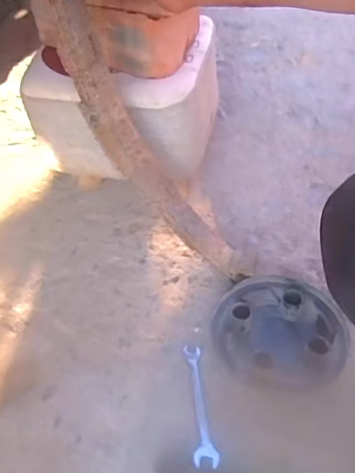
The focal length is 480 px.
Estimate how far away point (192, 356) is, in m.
0.56
